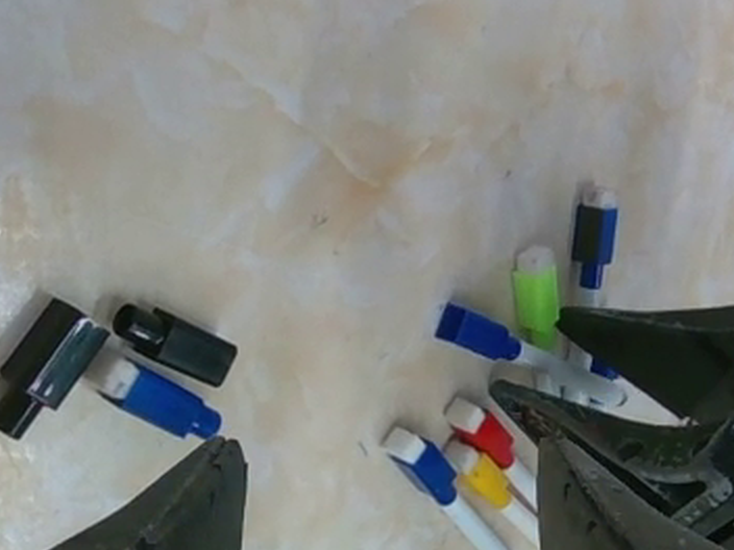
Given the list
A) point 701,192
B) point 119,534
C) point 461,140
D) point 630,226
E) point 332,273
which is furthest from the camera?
point 701,192

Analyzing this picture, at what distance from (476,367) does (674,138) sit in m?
0.148

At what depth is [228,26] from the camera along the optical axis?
239 millimetres

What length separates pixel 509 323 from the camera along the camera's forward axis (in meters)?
0.345

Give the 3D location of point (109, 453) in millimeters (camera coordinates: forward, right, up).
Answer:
(238, -69, -48)

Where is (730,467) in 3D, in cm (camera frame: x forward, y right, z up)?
(23.9, 9.9, -5.3)

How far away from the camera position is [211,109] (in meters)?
0.240

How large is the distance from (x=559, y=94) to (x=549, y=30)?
2.4 centimetres

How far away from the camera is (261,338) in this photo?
0.265 m

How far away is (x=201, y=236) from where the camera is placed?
9.66 inches

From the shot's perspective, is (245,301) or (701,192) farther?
(701,192)

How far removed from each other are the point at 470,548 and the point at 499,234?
130 mm

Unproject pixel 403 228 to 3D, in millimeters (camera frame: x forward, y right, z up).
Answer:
(296, 12, 15)

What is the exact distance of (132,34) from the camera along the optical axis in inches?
8.72

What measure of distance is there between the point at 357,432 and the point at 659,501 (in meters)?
0.099

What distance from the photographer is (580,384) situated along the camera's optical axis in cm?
35.9

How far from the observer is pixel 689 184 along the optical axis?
41.6 centimetres

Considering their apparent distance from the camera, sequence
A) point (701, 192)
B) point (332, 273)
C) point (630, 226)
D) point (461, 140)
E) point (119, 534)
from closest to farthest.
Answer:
point (119, 534) < point (332, 273) < point (461, 140) < point (630, 226) < point (701, 192)

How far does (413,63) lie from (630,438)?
0.135m

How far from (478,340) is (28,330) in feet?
0.515

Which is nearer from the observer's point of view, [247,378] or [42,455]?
[42,455]

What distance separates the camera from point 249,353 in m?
0.264

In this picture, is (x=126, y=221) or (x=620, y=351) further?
(x=620, y=351)
